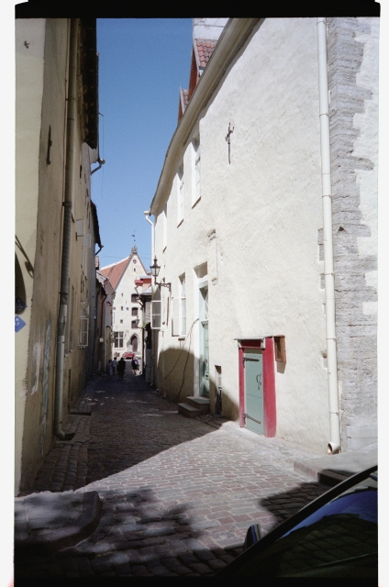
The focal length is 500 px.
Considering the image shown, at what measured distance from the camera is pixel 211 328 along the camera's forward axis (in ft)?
36.6

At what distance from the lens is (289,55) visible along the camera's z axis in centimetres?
755

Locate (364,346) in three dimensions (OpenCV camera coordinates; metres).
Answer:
(2.07, 0.64, 6.12)

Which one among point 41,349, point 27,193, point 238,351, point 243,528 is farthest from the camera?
point 238,351

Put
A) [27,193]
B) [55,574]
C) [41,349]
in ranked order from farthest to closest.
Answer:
[41,349]
[27,193]
[55,574]

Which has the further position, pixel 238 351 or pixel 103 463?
pixel 238 351

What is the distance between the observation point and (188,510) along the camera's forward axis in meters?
4.54

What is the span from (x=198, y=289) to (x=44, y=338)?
7.08m

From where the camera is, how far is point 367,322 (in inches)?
243

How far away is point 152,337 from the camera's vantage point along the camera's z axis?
21.3 meters

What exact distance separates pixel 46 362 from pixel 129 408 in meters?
7.55

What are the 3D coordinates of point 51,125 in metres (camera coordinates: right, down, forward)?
(-1.80, -2.12, 6.32)

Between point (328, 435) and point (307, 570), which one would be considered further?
point (328, 435)

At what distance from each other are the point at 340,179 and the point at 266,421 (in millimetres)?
3804

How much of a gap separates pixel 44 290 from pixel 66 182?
3167 millimetres

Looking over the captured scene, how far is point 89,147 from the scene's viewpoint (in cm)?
1642

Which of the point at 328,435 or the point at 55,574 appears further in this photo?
the point at 328,435

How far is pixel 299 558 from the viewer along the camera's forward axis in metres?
2.13

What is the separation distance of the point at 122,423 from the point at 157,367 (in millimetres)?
9307

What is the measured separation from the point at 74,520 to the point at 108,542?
39cm

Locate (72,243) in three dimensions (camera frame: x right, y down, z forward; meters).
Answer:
(-2.49, -1.02, 10.27)

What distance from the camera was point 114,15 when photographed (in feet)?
11.7

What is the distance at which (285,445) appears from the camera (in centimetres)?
721
